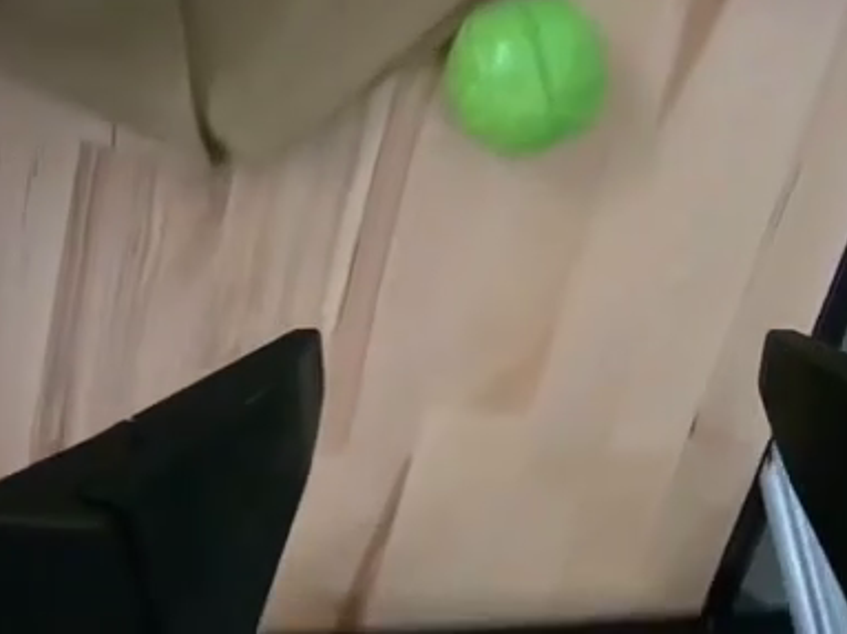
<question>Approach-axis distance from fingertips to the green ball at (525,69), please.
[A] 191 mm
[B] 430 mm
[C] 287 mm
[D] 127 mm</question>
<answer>D</answer>
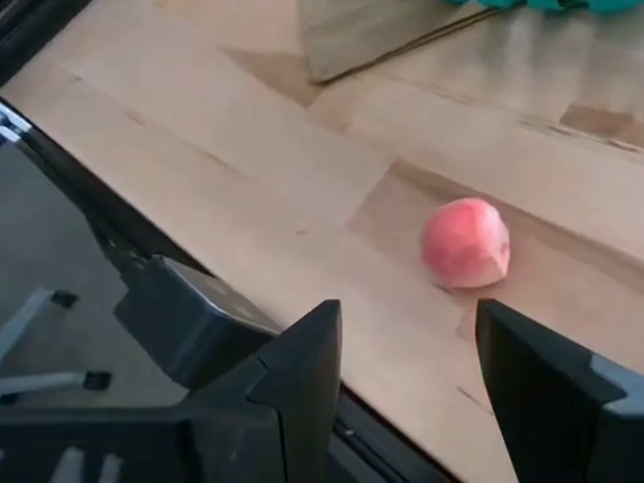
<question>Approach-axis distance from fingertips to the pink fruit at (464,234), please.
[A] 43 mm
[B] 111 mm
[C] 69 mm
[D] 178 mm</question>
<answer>A</answer>
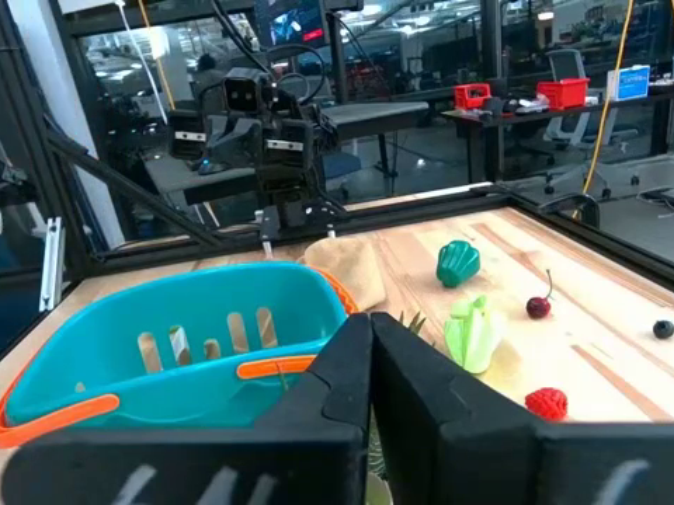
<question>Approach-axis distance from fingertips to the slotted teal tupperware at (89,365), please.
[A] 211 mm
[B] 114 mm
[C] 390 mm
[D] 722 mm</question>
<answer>A</answer>
